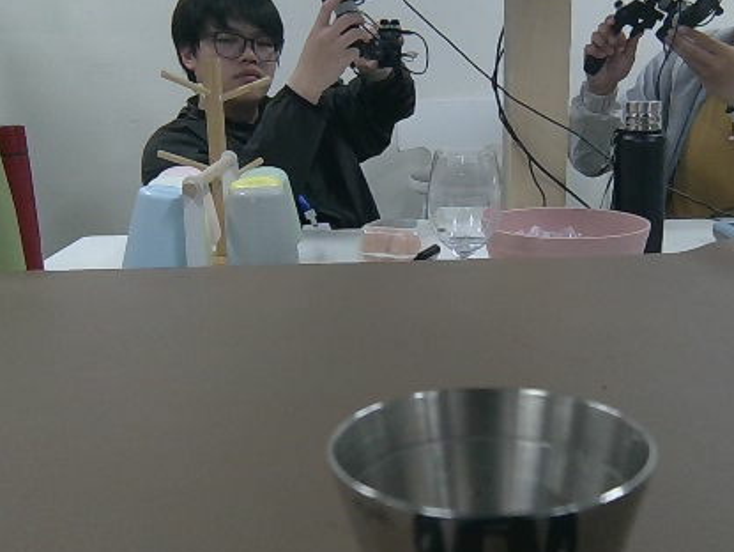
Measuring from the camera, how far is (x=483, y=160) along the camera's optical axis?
0.806 metres

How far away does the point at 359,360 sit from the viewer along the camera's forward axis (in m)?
0.515

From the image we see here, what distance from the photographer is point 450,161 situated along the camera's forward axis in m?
0.807

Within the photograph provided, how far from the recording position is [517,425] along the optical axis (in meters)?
0.209

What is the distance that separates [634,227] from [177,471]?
0.731 metres

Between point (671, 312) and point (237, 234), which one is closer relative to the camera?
point (671, 312)

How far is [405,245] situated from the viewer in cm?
111.7

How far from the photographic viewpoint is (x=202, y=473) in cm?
38.0

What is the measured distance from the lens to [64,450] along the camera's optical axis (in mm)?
410

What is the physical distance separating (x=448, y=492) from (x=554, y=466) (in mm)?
27

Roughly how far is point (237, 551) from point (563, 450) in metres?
0.166

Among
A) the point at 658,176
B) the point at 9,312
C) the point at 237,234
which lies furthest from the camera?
the point at 658,176

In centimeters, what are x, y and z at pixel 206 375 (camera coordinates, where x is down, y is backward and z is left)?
(6.0, -49.8, 9.6)

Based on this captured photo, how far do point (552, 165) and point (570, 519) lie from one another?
1.236 meters

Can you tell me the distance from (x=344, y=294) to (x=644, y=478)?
50.9 cm

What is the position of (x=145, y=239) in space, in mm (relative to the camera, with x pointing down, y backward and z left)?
(-35, -818, 214)

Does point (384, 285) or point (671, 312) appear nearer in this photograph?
point (671, 312)

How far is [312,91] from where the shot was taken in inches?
54.46

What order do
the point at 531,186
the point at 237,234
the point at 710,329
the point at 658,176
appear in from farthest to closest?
the point at 531,186 > the point at 658,176 > the point at 237,234 > the point at 710,329

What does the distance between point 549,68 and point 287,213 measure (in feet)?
2.126

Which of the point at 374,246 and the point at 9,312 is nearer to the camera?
the point at 9,312

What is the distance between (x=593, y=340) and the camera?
53.4 cm

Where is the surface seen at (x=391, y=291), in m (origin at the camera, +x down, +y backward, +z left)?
(0.012, -0.665, -0.020)
